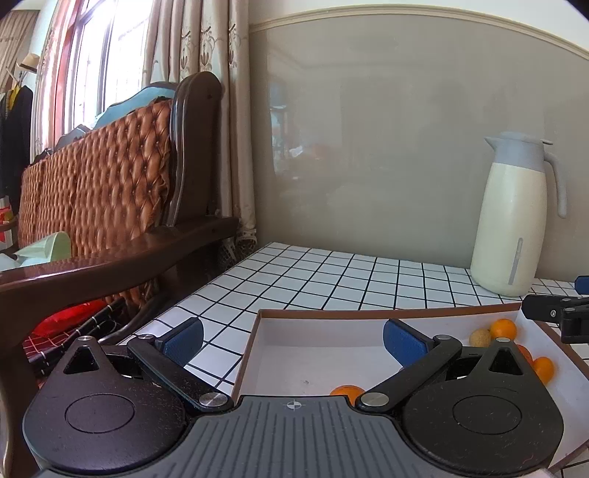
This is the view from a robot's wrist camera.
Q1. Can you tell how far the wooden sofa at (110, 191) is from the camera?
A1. 55.8 cm

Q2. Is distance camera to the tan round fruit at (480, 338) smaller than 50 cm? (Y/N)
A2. Y

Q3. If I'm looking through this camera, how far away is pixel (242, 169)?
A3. 60.4 cm

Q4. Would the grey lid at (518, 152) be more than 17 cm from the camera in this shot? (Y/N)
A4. Y

